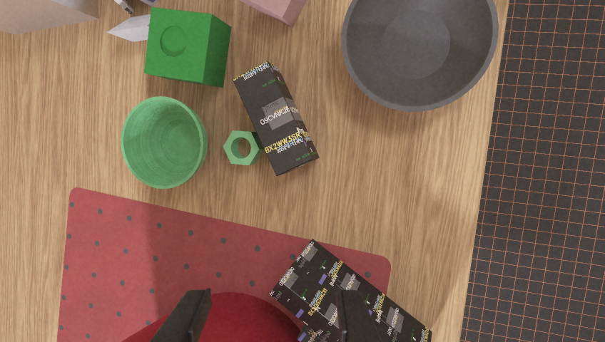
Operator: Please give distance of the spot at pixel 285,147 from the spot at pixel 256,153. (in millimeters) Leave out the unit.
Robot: 48
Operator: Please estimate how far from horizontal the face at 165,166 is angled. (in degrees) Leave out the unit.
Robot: 53
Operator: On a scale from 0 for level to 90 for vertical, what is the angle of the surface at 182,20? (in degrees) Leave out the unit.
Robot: 0
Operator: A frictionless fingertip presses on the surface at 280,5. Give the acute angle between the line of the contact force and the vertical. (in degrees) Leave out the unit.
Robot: 0
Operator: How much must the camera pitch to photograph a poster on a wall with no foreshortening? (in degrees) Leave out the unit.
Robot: 76
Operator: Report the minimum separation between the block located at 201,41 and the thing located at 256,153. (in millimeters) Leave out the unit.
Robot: 55
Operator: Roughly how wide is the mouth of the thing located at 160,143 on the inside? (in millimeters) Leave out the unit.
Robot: 97
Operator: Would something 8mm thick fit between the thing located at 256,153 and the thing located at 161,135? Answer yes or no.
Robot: Yes
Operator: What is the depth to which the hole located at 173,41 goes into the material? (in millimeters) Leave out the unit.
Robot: 3
